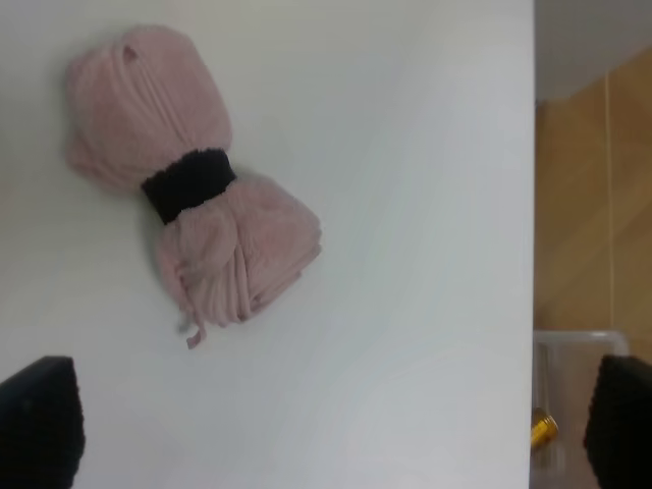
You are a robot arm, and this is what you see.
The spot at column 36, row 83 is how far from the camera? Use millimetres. Around 421 mm.
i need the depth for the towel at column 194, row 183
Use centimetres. Around 36.4 cm.
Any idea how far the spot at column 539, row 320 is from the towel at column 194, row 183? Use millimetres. Around 1071 mm.
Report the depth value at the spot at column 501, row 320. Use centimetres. Around 45.1 cm.
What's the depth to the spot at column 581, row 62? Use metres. Around 1.085 m.
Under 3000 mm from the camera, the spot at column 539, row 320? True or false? True.
